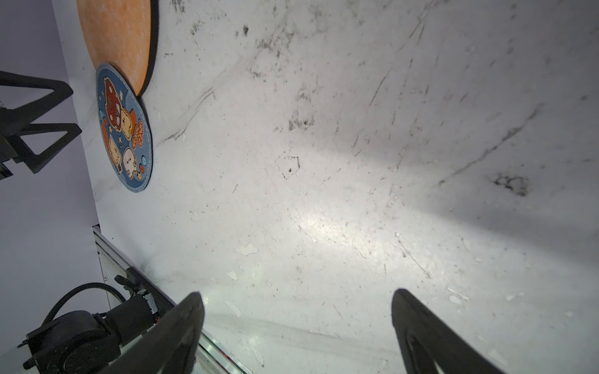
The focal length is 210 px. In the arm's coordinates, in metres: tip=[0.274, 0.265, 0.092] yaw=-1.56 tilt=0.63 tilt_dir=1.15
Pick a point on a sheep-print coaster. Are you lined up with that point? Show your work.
Sheep-print coaster: at (123, 122)
Where the gripper would land, going straight down: (354, 237)
Offset right in the picture: about -0.358 m
Offset up in the picture: about 0.086 m
Picture right, in the arm's axes = (cos(yaw), sin(yaw)) = (cos(-1.56), sin(-1.56)) = (0.011, -1.000)
Picture up, in the arm's axes = (-sin(yaw), cos(yaw)) = (1.000, 0.011)
Move = offset right * picture right + offset up * picture up = -0.358 * (0.011, -1.000) + 0.086 * (1.000, 0.011) = (0.082, 0.359) m
Target = tip + move = (0.274, 0.265) + (0.082, 0.359) = (0.356, 0.624) m
Length of the move = sqrt(0.082^2 + 0.359^2) = 0.368 m
Lined up (within 0.02 m)? 0.368 >= 0.02, so no
